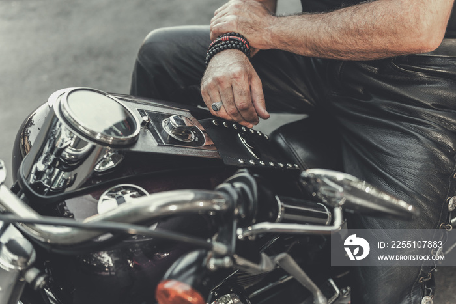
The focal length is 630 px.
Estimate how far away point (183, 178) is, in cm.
82.9
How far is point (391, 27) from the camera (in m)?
0.930
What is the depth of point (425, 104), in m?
0.969
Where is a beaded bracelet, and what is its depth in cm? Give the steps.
Pixel: (228, 45)
Endpoints: (207, 50), (247, 41)
Span in pixels = sqrt((247 - 207)^2 + (50 - 41)^2) = 41 px
Physical span ≈ 7.0 cm
Distance from the camera = focal length * physical span / span in pixels = 630 * 7.0 / 41 = 107.6 cm
